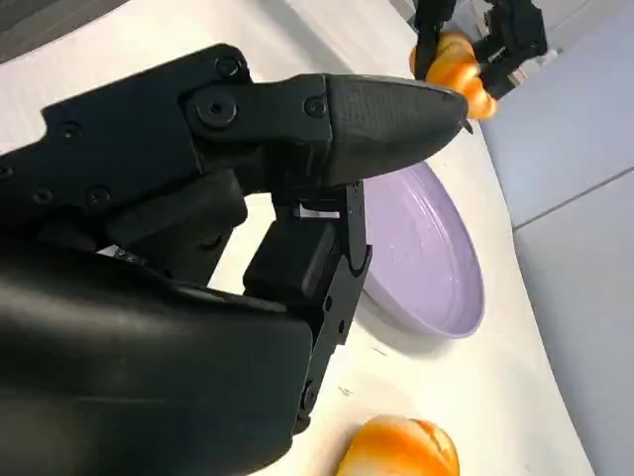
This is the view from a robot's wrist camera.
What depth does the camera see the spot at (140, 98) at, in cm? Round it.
Depth: 7 centimeters.
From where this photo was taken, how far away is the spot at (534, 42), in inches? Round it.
It's about 13 inches away.
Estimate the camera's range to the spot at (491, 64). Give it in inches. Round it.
13 inches, roughly.
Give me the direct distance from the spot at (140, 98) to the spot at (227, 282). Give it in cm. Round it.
approx 13 centimeters
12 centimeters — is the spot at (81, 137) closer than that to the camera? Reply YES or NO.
YES
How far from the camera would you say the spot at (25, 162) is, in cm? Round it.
The depth is 6 centimeters.
